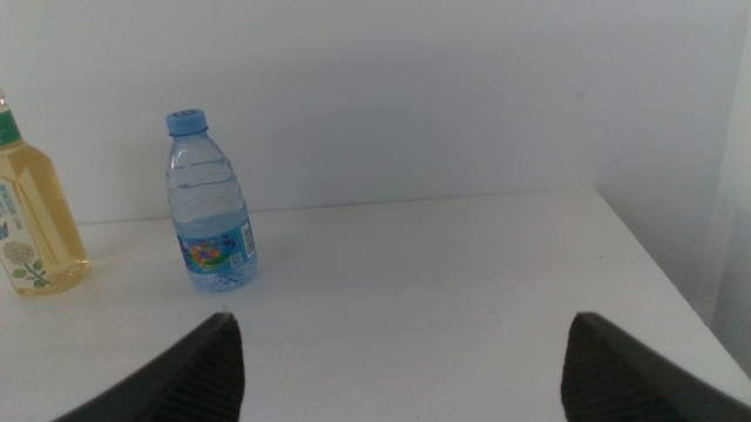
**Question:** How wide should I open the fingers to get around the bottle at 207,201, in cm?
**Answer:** 6.1 cm, roughly.

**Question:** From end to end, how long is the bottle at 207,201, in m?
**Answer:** Estimated 0.169 m.

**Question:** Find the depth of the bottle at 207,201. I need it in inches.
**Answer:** It's about 18.7 in away.

